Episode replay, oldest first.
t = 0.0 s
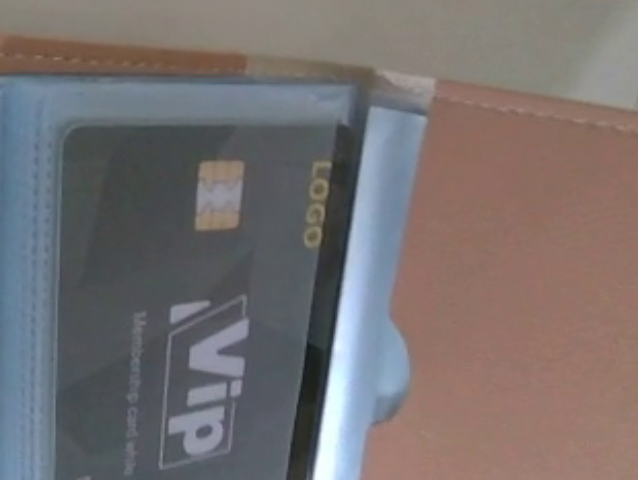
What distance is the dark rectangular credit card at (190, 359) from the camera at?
approx. 0.131 meters
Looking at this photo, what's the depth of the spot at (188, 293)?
approx. 0.127 meters
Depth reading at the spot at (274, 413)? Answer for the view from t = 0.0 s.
approx. 0.148 meters
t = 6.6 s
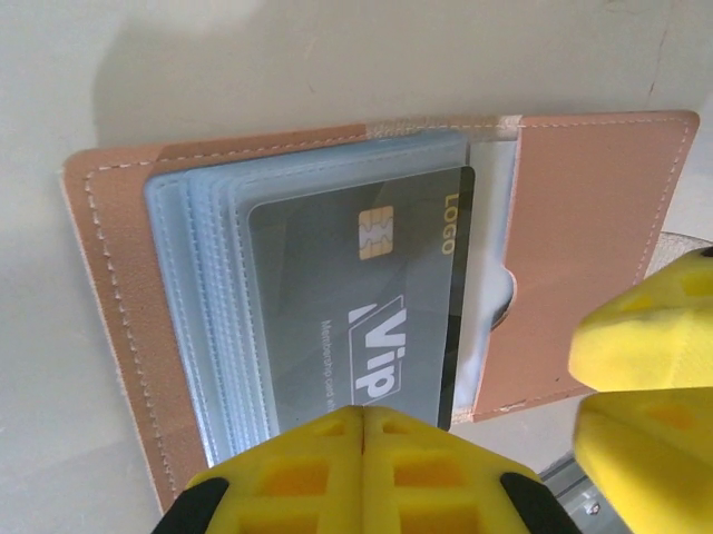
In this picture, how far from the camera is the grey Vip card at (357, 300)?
approx. 0.098 meters
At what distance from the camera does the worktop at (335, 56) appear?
approx. 0.090 meters
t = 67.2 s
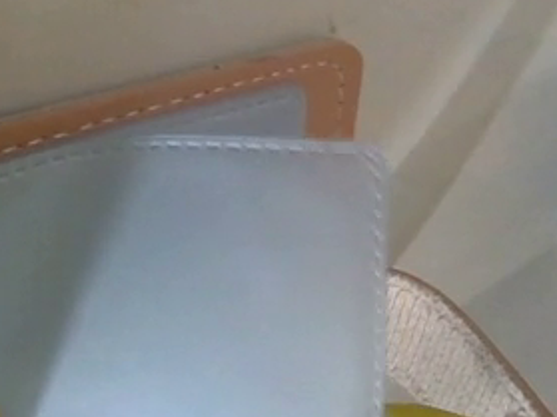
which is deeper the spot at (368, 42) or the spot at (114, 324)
the spot at (368, 42)
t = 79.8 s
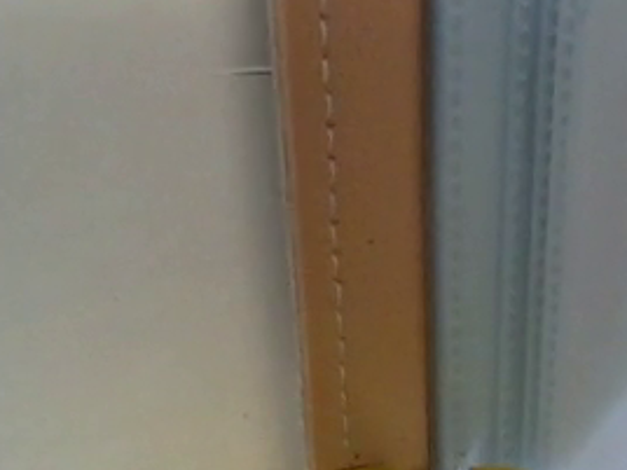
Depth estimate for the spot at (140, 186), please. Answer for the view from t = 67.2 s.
approx. 0.087 meters
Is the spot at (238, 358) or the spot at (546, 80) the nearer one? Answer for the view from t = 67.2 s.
the spot at (238, 358)
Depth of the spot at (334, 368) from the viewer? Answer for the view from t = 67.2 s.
approx. 0.096 meters
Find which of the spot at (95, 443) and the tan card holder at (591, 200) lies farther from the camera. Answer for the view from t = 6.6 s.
the tan card holder at (591, 200)
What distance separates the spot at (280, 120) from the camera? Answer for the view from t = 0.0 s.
approx. 0.125 meters
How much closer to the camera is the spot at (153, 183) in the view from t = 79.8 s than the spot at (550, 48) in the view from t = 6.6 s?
0.045 meters
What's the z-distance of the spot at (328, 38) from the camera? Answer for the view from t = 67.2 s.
approx. 0.107 meters
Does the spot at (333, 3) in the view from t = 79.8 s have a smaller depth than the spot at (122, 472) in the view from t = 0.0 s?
yes
